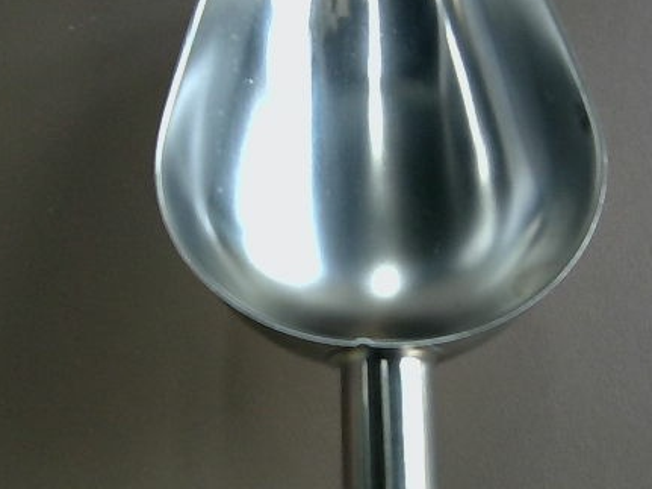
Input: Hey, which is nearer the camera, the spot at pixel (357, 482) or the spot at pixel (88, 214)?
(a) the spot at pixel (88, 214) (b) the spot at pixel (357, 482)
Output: b
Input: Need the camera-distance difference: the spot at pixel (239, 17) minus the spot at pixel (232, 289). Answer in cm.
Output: 2.1cm
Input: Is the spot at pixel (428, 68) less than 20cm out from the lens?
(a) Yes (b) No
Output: a
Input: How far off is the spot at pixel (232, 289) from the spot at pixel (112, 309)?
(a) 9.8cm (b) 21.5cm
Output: a
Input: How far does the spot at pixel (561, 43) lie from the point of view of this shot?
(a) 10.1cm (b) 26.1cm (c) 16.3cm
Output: c
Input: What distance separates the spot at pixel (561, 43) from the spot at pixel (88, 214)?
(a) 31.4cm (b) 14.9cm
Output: b
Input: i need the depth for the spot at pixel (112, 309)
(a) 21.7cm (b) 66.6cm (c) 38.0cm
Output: a
